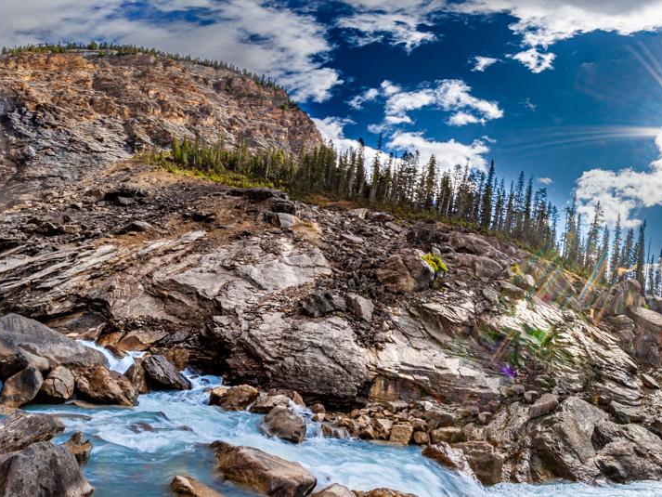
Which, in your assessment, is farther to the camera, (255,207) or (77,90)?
(77,90)

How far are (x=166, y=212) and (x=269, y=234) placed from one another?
7.47m

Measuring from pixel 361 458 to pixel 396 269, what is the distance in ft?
41.5

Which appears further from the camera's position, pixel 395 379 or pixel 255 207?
pixel 255 207

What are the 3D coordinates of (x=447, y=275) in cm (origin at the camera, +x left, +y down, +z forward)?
(-574, 132, 2869)

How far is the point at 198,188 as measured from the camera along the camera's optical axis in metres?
39.6

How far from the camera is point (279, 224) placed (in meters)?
31.1

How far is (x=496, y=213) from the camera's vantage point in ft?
229

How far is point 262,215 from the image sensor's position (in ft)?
105

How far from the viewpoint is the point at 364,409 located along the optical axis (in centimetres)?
2018

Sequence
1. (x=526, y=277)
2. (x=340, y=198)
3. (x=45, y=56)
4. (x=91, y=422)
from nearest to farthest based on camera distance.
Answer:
(x=91, y=422) → (x=526, y=277) → (x=340, y=198) → (x=45, y=56)

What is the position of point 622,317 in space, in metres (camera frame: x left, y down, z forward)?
(-17.15, 4.04, 34.30)

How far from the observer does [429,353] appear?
23.3 m

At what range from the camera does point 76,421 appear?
607 inches

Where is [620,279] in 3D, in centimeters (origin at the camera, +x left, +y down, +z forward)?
(-3015, 319, 6068)

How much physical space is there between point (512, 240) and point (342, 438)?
46745 mm

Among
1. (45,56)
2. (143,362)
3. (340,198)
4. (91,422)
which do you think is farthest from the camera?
(45,56)

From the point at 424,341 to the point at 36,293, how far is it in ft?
56.5

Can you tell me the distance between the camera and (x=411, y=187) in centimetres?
6362

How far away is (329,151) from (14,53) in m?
38.2

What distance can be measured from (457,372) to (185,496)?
13681mm

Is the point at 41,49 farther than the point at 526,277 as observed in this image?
Yes

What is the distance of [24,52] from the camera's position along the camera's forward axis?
68418mm
